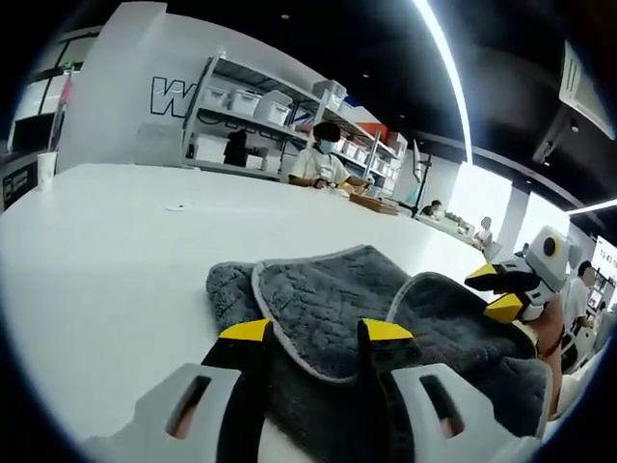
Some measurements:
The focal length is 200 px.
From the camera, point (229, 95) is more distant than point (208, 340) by 1.569 meters.
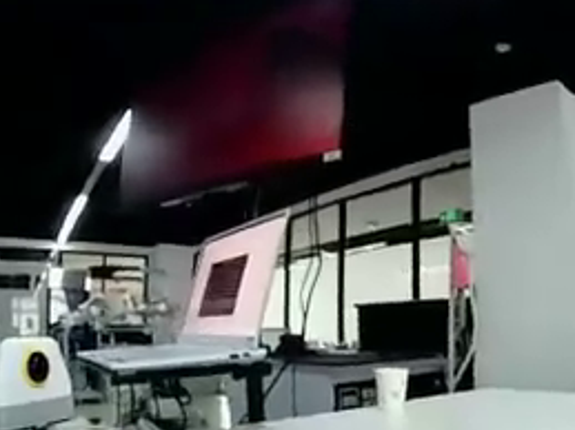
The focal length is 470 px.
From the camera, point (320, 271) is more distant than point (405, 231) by 0.815 meters.
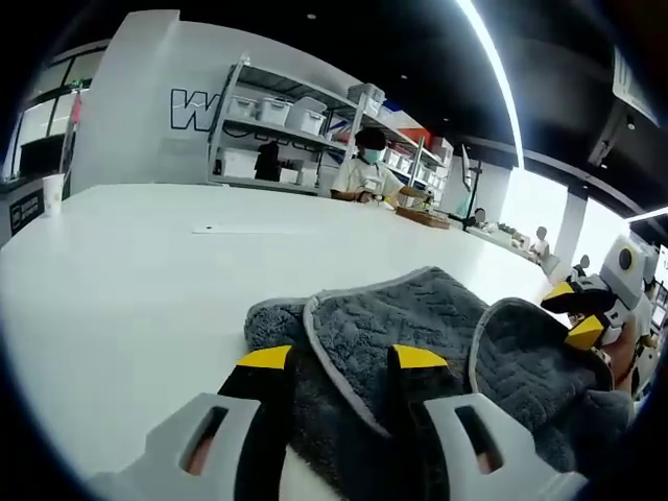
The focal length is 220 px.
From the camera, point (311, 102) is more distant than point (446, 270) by 1.451 meters.
